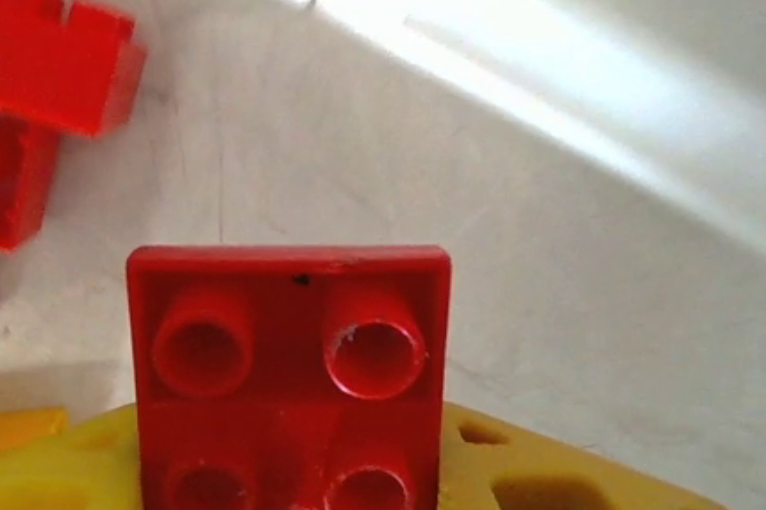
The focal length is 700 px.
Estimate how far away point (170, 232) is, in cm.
16.8
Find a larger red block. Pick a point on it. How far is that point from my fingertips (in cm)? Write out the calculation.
Where the fingertips would meet: pixel (290, 444), depth ≈ 9.3 cm
Larger red block: pixel (290, 364), depth ≈ 6.7 cm
Ahead = object depth - fingertip depth = 6.7 - 9.3 = -2.6 cm
Right of the fingertips ≈ 0.0 cm
Down from the fingertips ≈ -1.8 cm
Total distance = √(ahead² + right² + down²) = √((-2.6)² + 0.0² + (-1.8)²) = 3.2 cm
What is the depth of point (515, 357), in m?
0.174
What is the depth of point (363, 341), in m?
0.067
